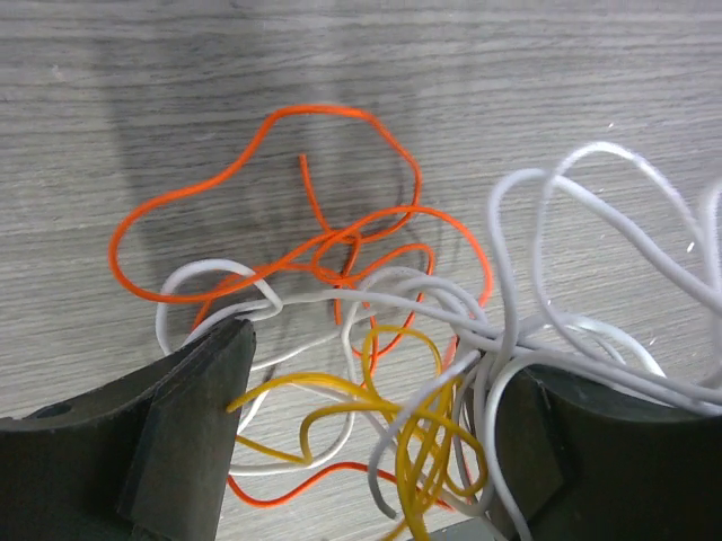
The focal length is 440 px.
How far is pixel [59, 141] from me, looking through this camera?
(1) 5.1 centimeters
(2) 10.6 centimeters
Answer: (2)
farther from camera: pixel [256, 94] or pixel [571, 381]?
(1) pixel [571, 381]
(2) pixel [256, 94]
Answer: (2)
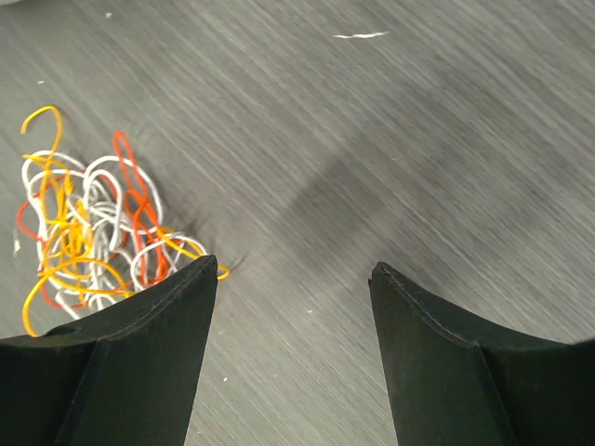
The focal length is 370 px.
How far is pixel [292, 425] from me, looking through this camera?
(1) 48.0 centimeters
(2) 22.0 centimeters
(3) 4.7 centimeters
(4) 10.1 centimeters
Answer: (2)
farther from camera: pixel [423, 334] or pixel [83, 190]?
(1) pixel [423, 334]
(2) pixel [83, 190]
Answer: (2)
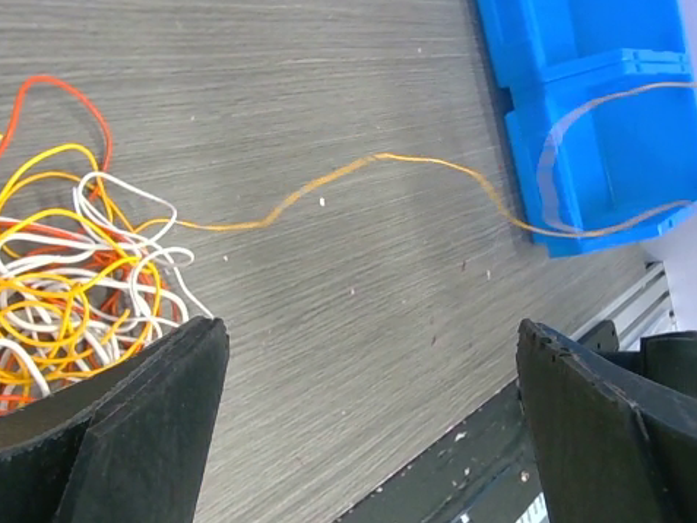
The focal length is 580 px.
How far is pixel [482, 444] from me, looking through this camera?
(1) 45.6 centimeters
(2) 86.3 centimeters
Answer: (1)
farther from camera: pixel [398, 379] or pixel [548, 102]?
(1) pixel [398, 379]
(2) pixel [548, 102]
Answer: (2)
